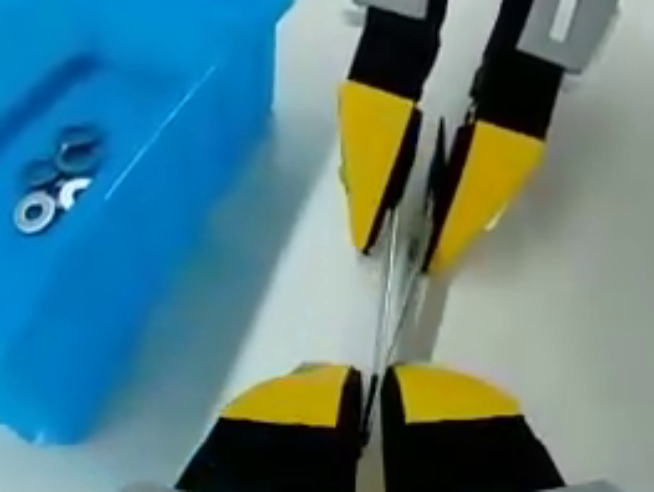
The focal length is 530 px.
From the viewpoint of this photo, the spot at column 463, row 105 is 21.6 centimeters away.
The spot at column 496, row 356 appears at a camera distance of 13.9 centimeters.
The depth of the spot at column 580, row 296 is 15.2 centimeters.
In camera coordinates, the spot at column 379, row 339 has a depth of 13.9 centimeters.
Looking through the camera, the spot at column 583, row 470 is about 11.5 centimeters away.
